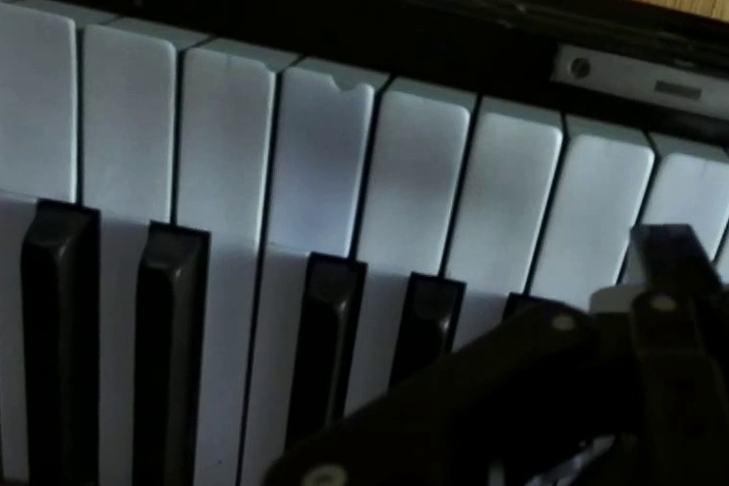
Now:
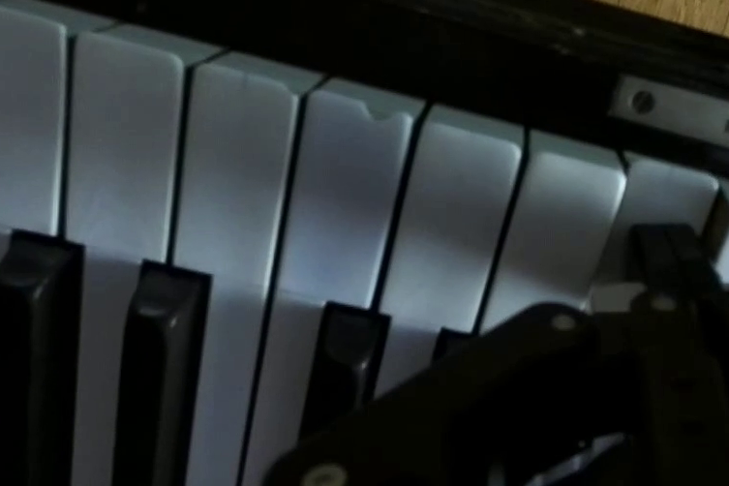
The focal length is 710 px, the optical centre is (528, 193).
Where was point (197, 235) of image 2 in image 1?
[195, 198]
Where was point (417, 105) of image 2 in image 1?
[381, 78]
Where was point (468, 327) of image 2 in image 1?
[434, 271]
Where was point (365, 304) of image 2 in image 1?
[343, 253]
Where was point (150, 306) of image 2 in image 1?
[158, 260]
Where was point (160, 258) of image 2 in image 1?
[165, 218]
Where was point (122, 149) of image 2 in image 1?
[127, 125]
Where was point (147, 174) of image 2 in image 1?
[150, 146]
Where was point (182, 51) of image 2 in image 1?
[174, 39]
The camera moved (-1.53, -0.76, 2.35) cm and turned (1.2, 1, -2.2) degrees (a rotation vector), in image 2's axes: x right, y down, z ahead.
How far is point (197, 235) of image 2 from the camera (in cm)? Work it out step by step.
In image 1: (195, 198)
Lens distortion: small
With the camera's turn undone = (195, 198) rotated by (-1.2, -1, 2.2) degrees = (179, 200)
Parallax in y = 200 − 235 = -35 px
Pixels from centre = 200 − 193 = 7 px
Depth = (focal length × move down − pixels from centre × move ahead) / parallax = (710 × (-0.76) − 7 × 2.35) / (-35) = (-539.6 − 16.45) / (-35) = -556.05 / (-35) = 15.9 cm
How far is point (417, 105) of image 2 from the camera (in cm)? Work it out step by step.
In image 1: (381, 78)
Lens distortion: small
With the camera's turn undone = (381, 78) rotated by (-1.2, -1, 2.2) degrees = (373, 87)
Parallax in x = 373 − 417 = -44 px
Pixels from centre = 373 − 528 = -155 px
Depth = (focal length × move right − pixels from centre × move ahead) / parallax = (710 × (-1.53) − (-155) × 2.35) / (-44) = (-1086.3 − (-364.25)) / (-44) = -722.05 / (-44) = 16.4 cm
